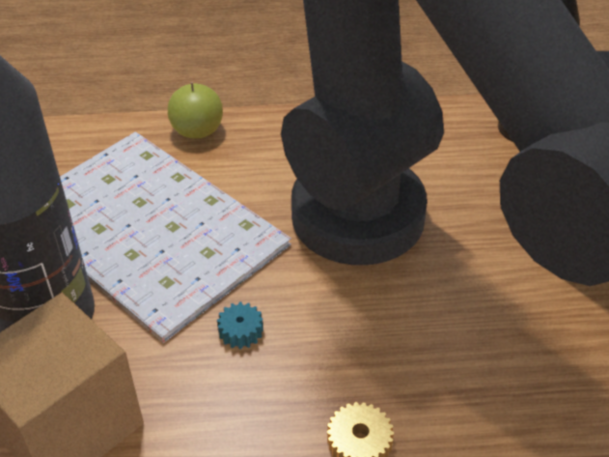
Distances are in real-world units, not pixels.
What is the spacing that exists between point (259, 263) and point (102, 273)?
14.4cm

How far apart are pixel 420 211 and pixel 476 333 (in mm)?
130

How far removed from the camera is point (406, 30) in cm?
233.8

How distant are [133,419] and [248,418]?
9.1cm

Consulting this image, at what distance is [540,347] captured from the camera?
75.1 centimetres

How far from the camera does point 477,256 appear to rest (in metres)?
0.83

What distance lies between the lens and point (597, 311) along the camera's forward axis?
2.553 ft

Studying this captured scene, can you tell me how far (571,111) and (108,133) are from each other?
564 mm

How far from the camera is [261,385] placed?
2.381 ft

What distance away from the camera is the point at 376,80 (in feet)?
2.34

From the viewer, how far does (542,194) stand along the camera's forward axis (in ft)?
1.83

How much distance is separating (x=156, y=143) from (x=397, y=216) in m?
0.29

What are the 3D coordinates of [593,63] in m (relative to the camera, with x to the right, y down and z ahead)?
(0.184, -0.105, 0.555)

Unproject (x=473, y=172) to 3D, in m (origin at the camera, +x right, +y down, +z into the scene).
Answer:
(0.177, -0.059, 0.909)

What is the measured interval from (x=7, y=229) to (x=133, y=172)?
0.26 meters

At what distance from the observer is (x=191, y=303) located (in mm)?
776

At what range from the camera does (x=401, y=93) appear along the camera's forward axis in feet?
2.44

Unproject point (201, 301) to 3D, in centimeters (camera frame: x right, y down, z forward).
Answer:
(-9.2, 6.6, 77.7)
